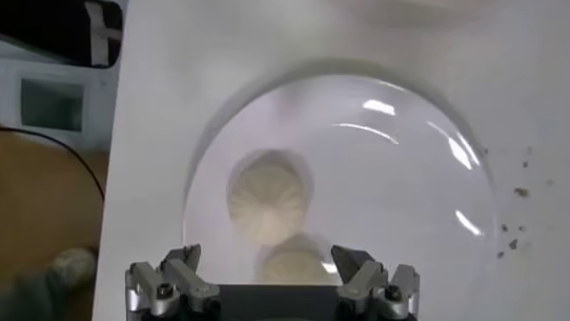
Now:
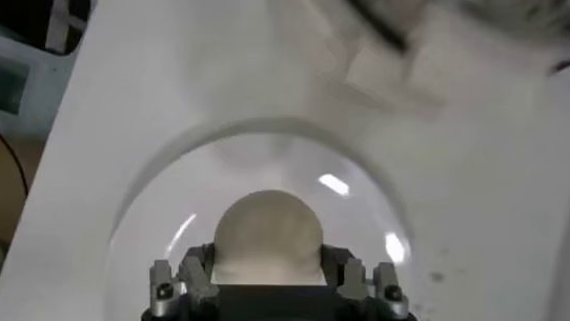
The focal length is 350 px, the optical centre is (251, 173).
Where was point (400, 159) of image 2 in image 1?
[453, 76]
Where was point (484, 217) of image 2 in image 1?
[566, 119]
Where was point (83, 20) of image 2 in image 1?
[119, 30]
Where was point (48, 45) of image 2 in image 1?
[94, 62]
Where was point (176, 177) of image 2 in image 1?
[228, 138]
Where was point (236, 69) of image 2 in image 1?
[265, 25]
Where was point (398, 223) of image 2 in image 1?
[464, 140]
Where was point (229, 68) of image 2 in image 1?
[258, 25]
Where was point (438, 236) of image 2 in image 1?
[512, 149]
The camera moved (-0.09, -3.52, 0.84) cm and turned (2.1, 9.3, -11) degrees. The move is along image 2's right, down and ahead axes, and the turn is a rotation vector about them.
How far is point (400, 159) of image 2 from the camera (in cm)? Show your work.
In image 1: (453, 76)
Lens distortion: small
Without the rotation = (453, 76) rotated by (-2.1, -9.3, 11) degrees = (394, 128)
Parallax in y = 128 - 159 = -31 px
Pixels from centre = 128 - 173 = -45 px
Depth = (focal length · move down - pixels from centre · move ahead) / parallax = (350 · (-3.52) - (-45) · 0.84) / (-31) = (-1232 - (-37.8)) / (-31) = -1194.2 / (-31) = 38.5 cm
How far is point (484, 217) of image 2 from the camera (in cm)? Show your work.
In image 1: (566, 119)
Lens distortion: small
Without the rotation = (566, 119) rotated by (-2.1, -9.3, 11) degrees = (478, 186)
Parallax in y = 186 - 217 = -31 px
Pixels from centre = 186 - 173 = 13 px
Depth = (focal length · move down - pixels from centre · move ahead) / parallax = (350 · (-3.52) - 13 · 0.84) / (-31) = (-1232 - 10.92) / (-31) = -1242.92 / (-31) = 40.1 cm
